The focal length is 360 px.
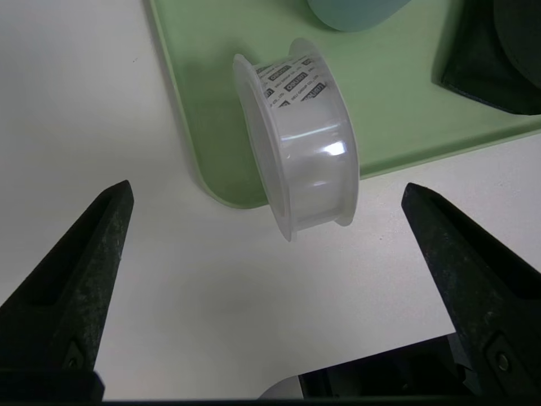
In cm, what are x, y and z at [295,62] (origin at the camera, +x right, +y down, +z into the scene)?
(1.2, -6.9, 17.9)

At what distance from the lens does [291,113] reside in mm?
163

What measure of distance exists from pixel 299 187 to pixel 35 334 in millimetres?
121

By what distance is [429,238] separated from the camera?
113 millimetres

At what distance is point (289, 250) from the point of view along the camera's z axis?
27.4 cm

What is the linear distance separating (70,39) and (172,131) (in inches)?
3.64

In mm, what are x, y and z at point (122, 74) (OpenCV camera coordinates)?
(-103, -89, 244)

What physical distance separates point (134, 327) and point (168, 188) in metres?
0.108

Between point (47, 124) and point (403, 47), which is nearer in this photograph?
point (47, 124)

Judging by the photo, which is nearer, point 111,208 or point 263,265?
point 111,208

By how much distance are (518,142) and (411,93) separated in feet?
0.305

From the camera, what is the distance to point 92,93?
24.2 cm

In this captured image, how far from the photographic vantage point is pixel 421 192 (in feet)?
0.394

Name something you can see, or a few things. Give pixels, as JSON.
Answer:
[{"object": "clear tape roll", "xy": [300, 137]}]

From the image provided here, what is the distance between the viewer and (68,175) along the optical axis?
246 mm

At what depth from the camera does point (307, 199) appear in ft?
0.558

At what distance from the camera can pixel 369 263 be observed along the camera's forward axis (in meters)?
0.284

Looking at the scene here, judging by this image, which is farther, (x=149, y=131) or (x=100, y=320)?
(x=149, y=131)
